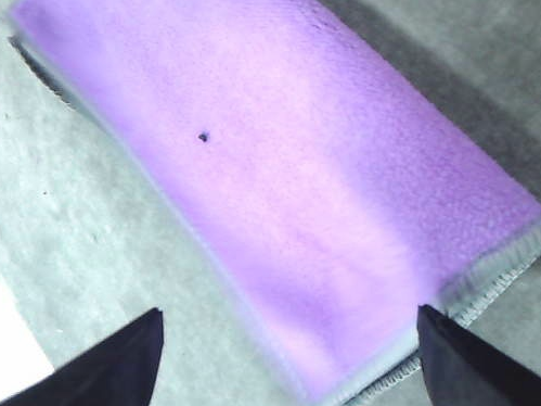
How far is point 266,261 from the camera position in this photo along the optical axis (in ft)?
0.637

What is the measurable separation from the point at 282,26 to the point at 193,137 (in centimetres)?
6.7

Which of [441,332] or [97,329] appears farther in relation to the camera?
[97,329]

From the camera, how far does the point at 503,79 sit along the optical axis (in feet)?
0.430

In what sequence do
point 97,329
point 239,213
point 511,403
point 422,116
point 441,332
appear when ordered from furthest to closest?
point 97,329 > point 239,213 > point 422,116 > point 441,332 > point 511,403

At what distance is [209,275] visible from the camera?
231mm

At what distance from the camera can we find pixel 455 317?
142 millimetres

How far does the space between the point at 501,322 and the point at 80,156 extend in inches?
9.05

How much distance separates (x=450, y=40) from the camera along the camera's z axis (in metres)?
0.138

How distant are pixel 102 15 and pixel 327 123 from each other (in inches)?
5.13

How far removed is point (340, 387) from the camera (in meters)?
0.171

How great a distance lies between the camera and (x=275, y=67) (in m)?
0.165

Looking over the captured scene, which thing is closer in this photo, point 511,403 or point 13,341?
point 511,403

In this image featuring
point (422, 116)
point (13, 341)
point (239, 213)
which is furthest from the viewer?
point (13, 341)

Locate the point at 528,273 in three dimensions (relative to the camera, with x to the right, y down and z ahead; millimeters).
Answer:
(74, 20, 138)

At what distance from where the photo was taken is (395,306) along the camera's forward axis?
0.494 ft

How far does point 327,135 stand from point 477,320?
0.244 ft

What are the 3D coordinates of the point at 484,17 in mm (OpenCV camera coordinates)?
(58, -50, 131)

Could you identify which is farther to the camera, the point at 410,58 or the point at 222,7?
the point at 222,7

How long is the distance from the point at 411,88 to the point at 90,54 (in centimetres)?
16.1

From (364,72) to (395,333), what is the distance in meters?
0.080

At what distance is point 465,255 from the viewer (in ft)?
0.426

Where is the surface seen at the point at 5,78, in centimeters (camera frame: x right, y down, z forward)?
(-16.6, -7.8, 31.8)
